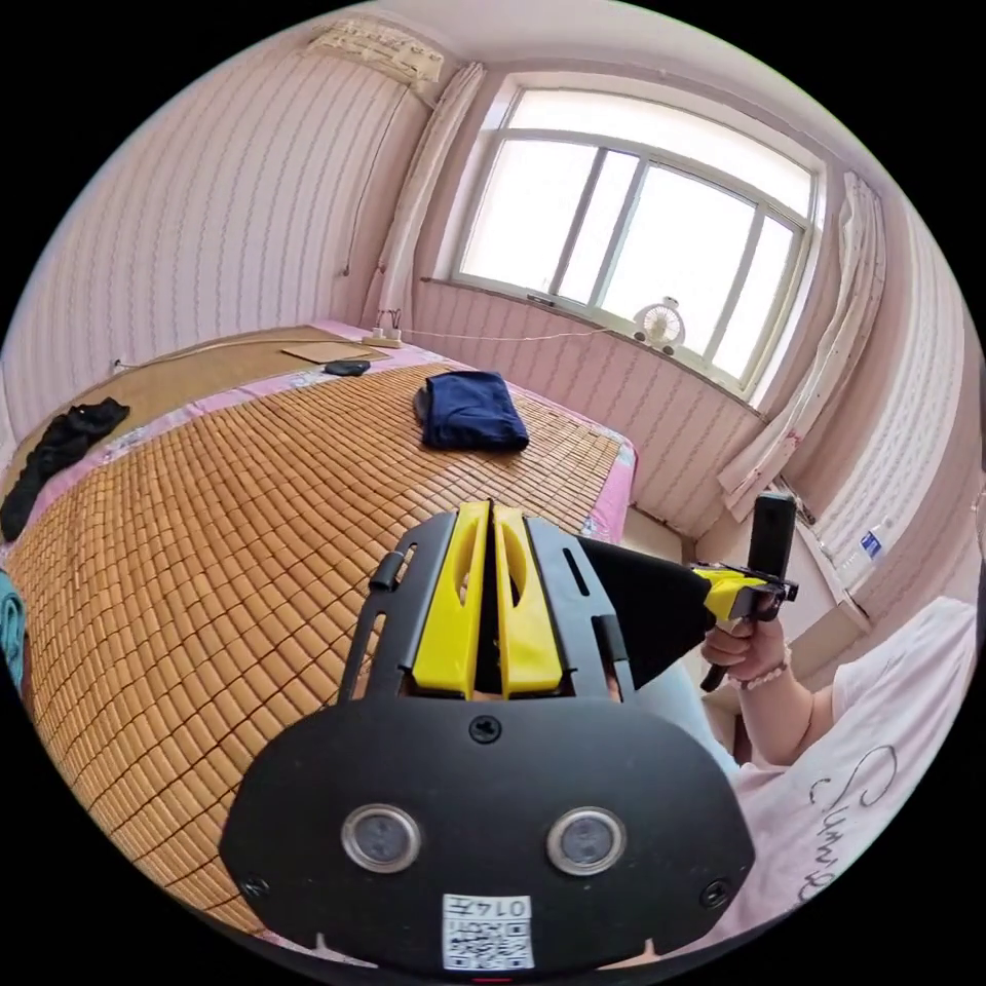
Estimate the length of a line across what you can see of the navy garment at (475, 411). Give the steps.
Real size: about 26.1 cm
Opposite edges: (424, 411), (516, 411)
Apparent size = 516 - 424 = 92 px
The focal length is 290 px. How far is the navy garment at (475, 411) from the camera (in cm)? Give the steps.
Distance from the camera = focal length * real size / apparent size = 290 * 26.1 / 92 = 82.3 cm
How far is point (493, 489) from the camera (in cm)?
63.4
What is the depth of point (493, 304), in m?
1.765
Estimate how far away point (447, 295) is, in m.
1.870
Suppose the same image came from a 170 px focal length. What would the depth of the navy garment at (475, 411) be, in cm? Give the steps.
Distance from the camera = focal length * real size / apparent size = 170 * 26.1 / 92 = 48.2 cm
